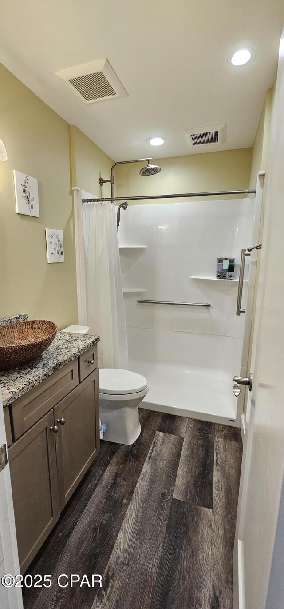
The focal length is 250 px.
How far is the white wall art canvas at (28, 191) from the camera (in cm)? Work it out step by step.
Endpoints: (25, 174), (27, 216)
Physical size ≈ 25.5 cm
Size in the image = √((27 − 25)² + (216 − 174)²) = 42 px
Depth = focal length × physical size / size in the image = 250 × 25.5 / 42 = 151.8 cm
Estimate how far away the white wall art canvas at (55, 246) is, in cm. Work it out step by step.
Endpoints: (53, 229), (55, 263)
Physical size ≈ 25.0 cm
Size in the image = √((55 − 53)² + (263 − 229)²) = 34 px
Depth = focal length × physical size / size in the image = 250 × 25.0 / 34 = 183.8 cm
